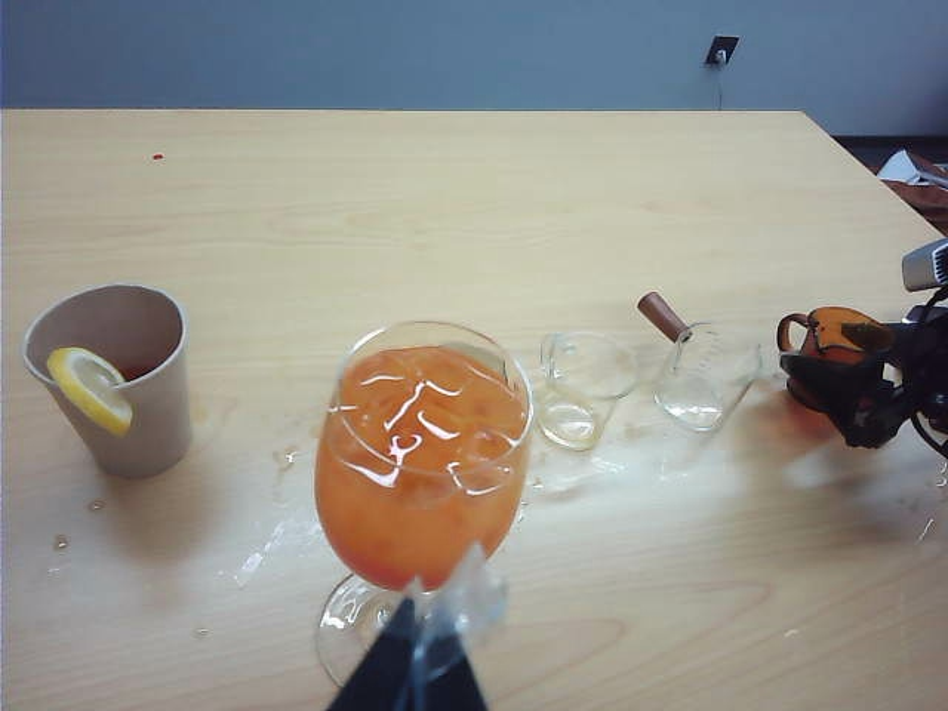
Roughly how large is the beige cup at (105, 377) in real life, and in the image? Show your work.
True size ~ 10.6 cm
Edges: (102, 286), (110, 473)
Apparent size = sqrt((110 - 102)**2 + (473 - 286)**2) = 187 px
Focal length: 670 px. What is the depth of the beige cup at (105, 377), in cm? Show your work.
Distance from the camera = focal length * true size / apparent size = 670 * 10.6 / 187 = 38.0 cm
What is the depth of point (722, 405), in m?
0.517
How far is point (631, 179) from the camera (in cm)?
72.2
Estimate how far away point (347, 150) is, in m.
0.663
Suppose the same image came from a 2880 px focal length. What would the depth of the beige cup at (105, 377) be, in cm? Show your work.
Distance from the camera = focal length * true size / apparent size = 2880 * 10.6 / 187 = 163.3 cm
